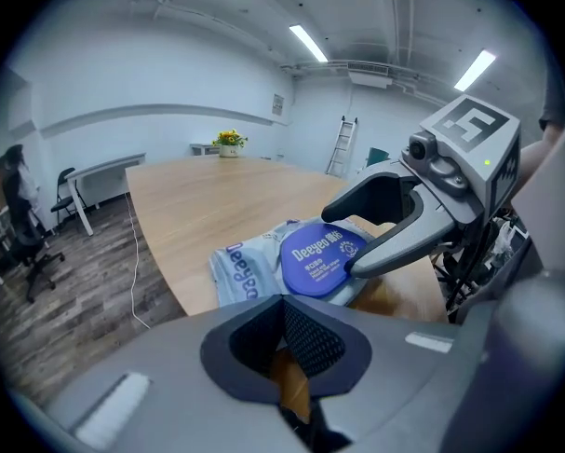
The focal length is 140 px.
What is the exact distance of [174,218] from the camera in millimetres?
195

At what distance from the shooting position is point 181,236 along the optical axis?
16.5 cm

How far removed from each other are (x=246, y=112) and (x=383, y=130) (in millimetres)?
3351

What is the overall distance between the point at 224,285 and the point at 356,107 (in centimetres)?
452.3

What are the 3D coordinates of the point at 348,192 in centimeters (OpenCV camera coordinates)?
(7.5, -3.9, 14.9)

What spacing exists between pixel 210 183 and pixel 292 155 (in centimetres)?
436.7

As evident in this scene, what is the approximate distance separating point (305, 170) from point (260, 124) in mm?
3470

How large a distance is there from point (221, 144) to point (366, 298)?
99.3cm

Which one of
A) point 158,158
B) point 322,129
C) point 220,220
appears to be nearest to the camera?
point 220,220

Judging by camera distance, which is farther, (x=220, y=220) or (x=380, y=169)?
(x=220, y=220)

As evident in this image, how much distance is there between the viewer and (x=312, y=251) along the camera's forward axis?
129 mm

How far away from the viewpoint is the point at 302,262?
0.121 m

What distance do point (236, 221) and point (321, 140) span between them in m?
4.274

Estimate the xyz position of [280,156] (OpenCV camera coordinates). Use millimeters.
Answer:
(-58, -2327, 4348)

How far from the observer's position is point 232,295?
4.05 inches

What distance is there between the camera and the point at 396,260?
82mm

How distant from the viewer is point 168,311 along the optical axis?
635 millimetres

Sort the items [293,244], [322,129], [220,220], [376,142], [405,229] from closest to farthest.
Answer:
[405,229] → [293,244] → [220,220] → [376,142] → [322,129]

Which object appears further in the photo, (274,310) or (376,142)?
(376,142)

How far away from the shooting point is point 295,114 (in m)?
3.606

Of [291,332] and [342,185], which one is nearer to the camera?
[291,332]

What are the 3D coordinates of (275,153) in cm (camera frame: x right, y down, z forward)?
(-20.2, -231.5, 413.6)

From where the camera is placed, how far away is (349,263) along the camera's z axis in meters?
0.107
